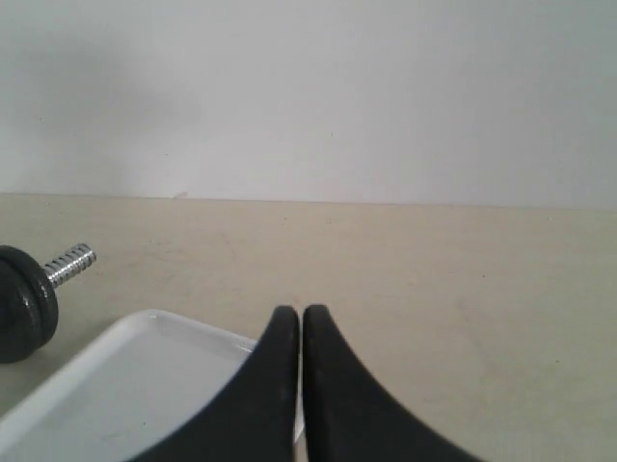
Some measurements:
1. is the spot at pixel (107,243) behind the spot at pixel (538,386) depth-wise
Yes.
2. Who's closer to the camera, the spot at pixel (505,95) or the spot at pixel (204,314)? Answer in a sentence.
Comparing the spot at pixel (505,95) and the spot at pixel (204,314), the smaller distance from the camera belongs to the spot at pixel (204,314).
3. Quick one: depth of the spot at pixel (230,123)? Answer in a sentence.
From the viewpoint of this photo, the spot at pixel (230,123) is 62.5 cm away.
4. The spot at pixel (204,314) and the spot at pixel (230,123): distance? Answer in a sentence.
The real-world distance between the spot at pixel (204,314) and the spot at pixel (230,123) is approximately 27.4 cm.
